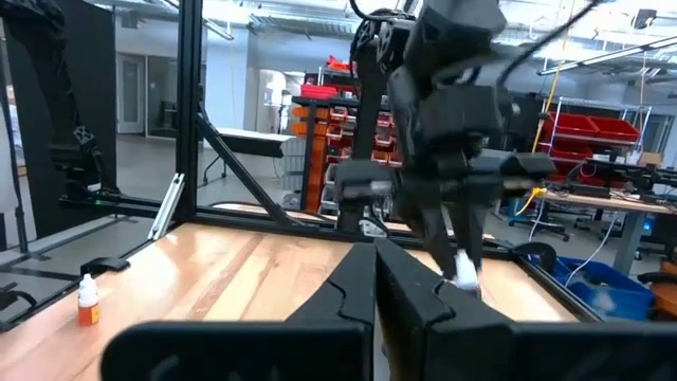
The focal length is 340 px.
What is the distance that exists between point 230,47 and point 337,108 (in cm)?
307.6

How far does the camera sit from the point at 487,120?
24.0 cm

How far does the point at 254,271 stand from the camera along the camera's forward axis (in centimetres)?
55.9

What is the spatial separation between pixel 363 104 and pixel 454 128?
0.405 meters

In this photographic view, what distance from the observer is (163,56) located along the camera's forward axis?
455.4cm

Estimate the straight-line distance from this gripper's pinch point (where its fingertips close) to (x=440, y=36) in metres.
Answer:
0.203

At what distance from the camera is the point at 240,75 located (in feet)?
15.843

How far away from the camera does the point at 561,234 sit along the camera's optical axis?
3447mm

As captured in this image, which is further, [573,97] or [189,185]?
[573,97]

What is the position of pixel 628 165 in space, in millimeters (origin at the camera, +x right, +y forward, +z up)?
(2731, 3197, 253)

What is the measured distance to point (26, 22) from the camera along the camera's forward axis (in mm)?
605

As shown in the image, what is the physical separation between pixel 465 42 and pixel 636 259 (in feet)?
12.712

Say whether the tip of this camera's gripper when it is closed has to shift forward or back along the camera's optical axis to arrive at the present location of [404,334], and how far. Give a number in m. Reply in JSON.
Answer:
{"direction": "back", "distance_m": 0.037}

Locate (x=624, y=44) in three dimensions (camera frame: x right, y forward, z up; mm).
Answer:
(3529, 4197, 1828)

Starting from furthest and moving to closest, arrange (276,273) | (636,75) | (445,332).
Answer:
1. (636,75)
2. (276,273)
3. (445,332)

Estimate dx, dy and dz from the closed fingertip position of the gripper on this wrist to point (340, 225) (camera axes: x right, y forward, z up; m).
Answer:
(-0.011, 0.643, -0.055)

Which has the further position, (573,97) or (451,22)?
(573,97)

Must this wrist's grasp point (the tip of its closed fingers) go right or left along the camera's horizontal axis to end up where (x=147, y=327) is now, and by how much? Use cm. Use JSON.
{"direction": "left", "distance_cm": 3.1}

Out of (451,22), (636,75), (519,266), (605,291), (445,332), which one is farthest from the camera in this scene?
(636,75)

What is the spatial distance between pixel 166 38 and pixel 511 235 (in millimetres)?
4815

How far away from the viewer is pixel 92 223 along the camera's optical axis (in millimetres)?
2792

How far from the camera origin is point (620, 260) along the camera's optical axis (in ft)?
8.618

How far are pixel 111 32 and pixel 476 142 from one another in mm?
3354

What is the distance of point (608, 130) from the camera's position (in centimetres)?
359.1

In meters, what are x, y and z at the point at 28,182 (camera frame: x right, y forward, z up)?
(-2.088, 2.261, 0.066)

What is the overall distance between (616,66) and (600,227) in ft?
7.622

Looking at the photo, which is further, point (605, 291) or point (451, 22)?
point (605, 291)
